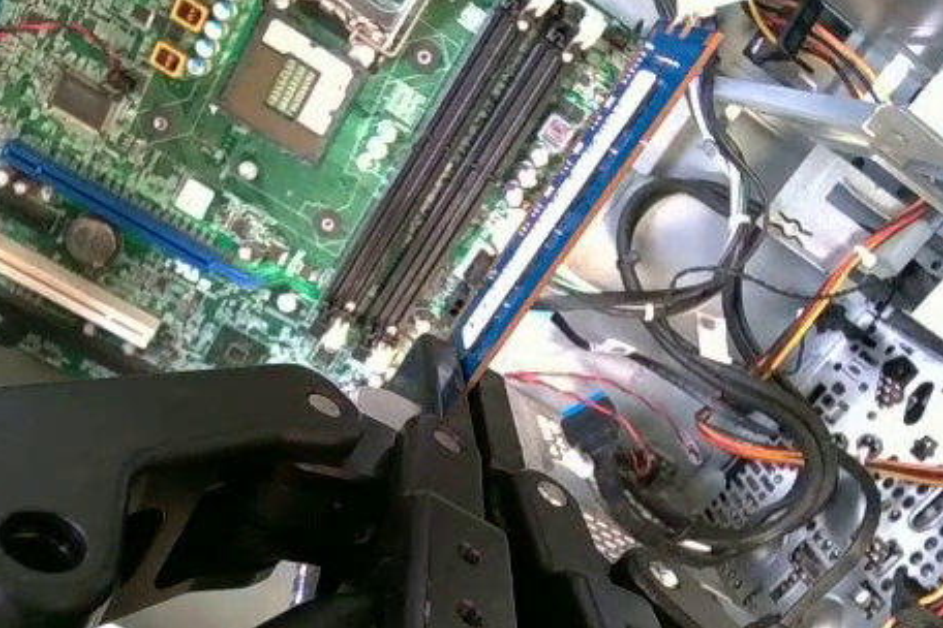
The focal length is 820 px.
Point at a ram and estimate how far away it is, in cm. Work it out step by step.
Position in the image: (586, 189)
Endpoints: (460, 352), (694, 24)
Span in pixels = sqrt((694 - 460)**2 + (352 - 24)**2) = 403 px
Physical span ~ 6.8 cm
Depth = focal length * physical span / span in pixels = 820 * 6.8 / 403 = 13.8 cm
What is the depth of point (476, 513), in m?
0.105
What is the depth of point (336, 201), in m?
0.338
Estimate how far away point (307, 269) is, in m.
0.349
